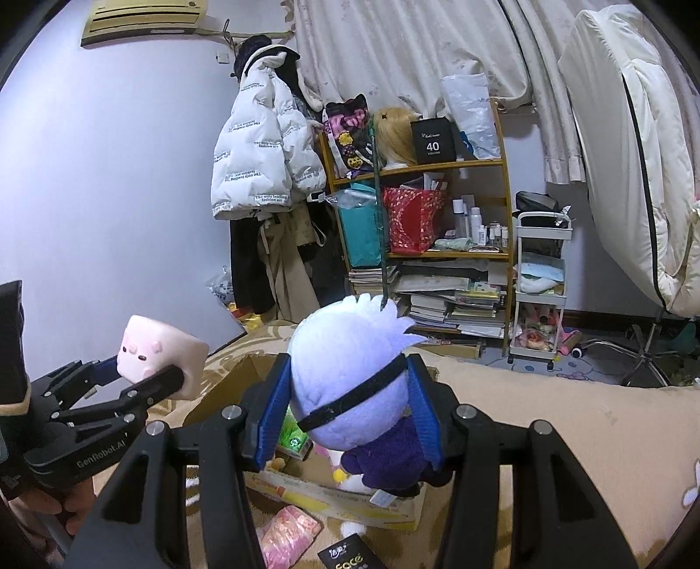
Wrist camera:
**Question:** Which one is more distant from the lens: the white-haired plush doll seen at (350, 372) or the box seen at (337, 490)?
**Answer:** the box

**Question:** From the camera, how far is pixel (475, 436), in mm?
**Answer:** approx. 62 millimeters

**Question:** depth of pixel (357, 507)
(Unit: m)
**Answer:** approx. 0.164 meters

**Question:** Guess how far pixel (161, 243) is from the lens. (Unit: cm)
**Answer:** approx. 102.1 centimeters

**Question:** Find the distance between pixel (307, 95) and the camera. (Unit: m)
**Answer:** approx. 1.024 meters

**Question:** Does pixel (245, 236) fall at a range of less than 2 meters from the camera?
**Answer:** yes

